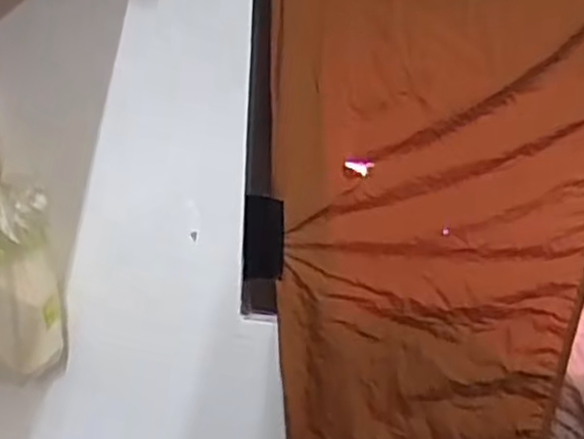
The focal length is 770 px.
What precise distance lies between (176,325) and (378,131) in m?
0.373

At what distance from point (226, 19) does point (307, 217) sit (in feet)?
0.812

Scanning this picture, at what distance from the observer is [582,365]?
0.883 m

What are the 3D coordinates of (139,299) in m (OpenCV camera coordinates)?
(-0.191, 0.100, 0.956)

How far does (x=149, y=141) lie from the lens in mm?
829

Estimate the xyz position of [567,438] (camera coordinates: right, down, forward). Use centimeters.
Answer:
(32.9, 26.2, 93.1)

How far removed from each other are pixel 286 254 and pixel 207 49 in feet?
0.879

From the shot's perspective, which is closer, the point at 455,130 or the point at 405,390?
the point at 455,130

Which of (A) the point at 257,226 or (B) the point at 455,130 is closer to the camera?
(B) the point at 455,130

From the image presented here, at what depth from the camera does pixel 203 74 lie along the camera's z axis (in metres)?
0.774

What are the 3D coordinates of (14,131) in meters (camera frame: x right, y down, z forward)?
(-0.298, -0.095, 0.812)

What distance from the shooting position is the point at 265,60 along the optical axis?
77.3cm

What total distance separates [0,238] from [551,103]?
583 mm

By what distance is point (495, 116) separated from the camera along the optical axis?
2.498ft

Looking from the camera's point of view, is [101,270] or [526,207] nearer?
[526,207]

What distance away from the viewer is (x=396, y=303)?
0.893 meters

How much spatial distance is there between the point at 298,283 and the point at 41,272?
296 mm

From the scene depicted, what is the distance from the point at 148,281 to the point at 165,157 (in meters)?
0.181

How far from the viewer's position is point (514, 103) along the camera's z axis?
74.7 cm

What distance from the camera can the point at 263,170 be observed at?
855 millimetres

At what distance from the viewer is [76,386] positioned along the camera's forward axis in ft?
3.402
